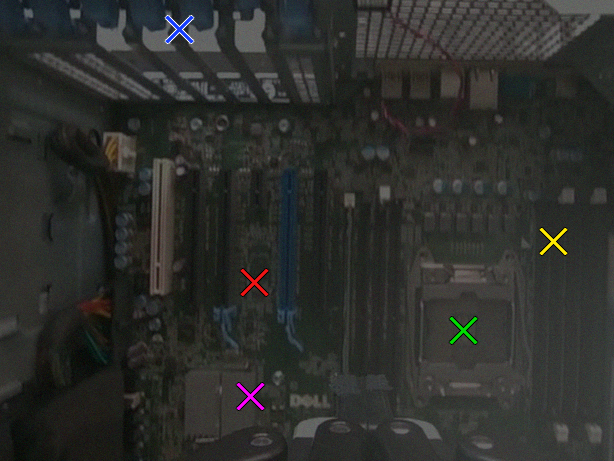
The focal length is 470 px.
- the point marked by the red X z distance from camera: 32 cm.
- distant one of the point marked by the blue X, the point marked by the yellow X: The point marked by the yellow X.
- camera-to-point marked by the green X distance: 30 cm.
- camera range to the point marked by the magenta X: 31 cm.
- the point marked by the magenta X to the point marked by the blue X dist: 22 cm.
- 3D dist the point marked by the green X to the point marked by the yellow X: 8 cm.
